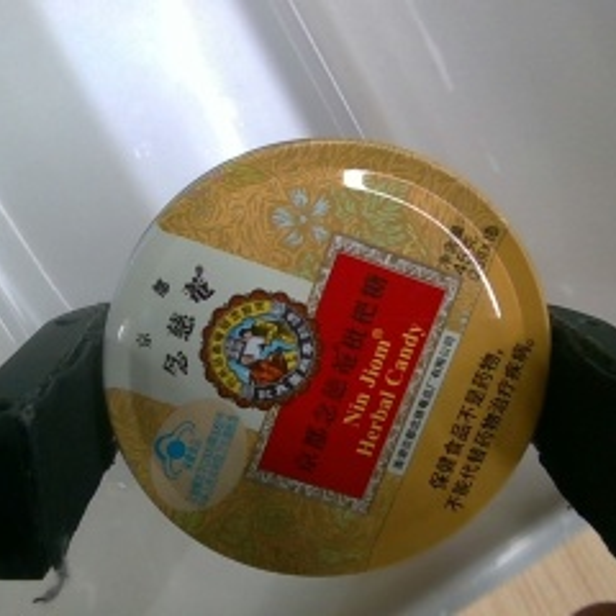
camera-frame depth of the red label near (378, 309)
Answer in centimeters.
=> About 7.5 centimeters.
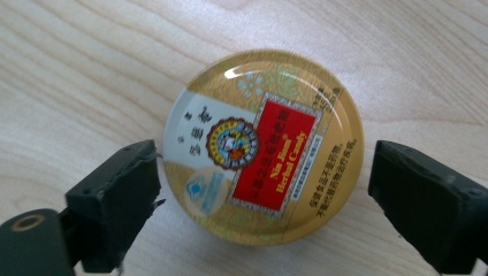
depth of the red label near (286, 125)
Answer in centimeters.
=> About 8.4 centimeters.
